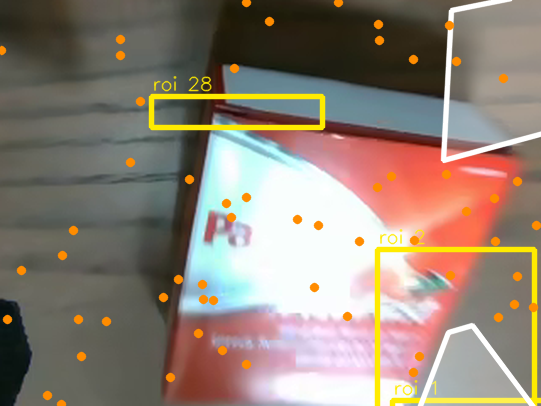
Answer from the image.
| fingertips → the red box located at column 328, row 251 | 36 millimeters |
